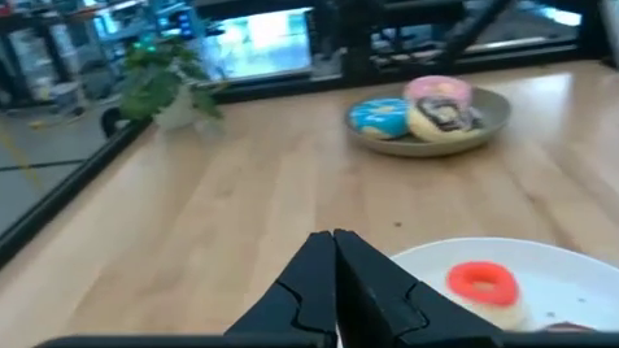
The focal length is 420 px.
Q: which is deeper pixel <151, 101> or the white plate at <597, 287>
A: pixel <151, 101>
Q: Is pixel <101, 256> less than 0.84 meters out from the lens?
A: yes
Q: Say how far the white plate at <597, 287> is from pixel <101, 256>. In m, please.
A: 0.385 meters
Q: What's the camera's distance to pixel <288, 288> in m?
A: 0.072 meters
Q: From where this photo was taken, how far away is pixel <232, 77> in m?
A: 0.779 meters
